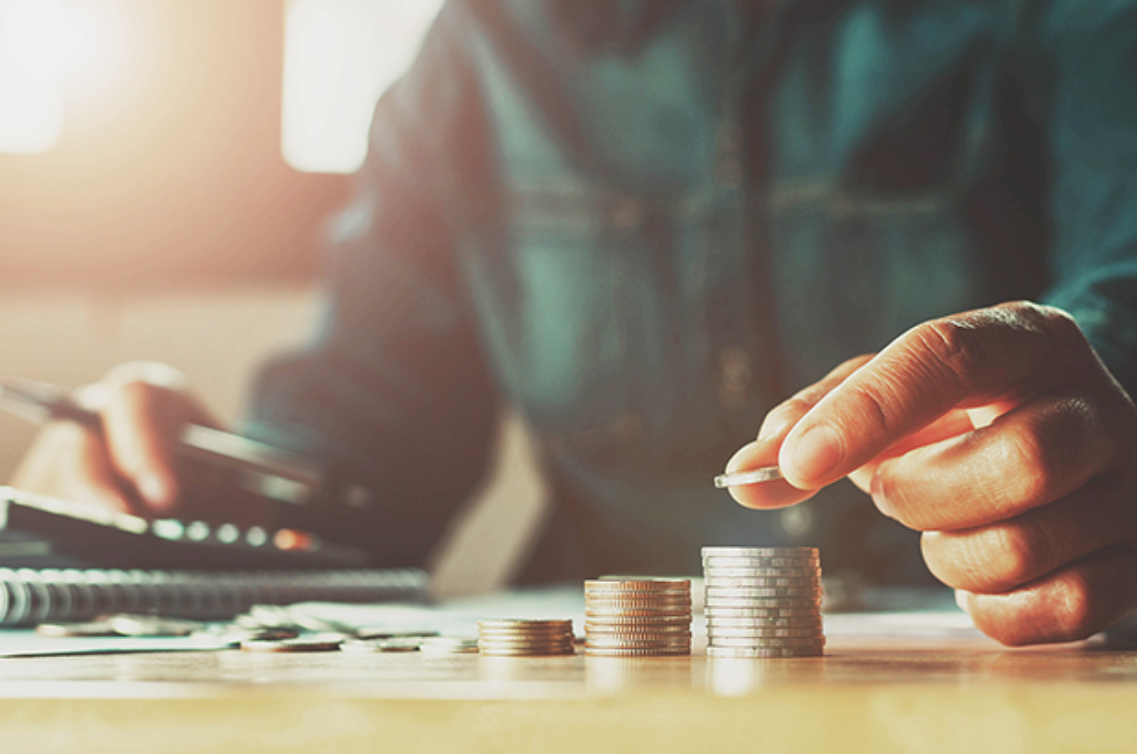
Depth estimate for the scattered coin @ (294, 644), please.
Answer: The depth is 33 centimetres.
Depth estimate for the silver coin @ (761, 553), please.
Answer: The depth is 33 centimetres.
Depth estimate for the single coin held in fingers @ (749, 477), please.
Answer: The depth is 34 centimetres.
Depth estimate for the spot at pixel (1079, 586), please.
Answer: The depth is 35 centimetres.
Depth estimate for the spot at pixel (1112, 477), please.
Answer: The depth is 36 centimetres.
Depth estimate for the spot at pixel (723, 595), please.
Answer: The depth is 33 centimetres.
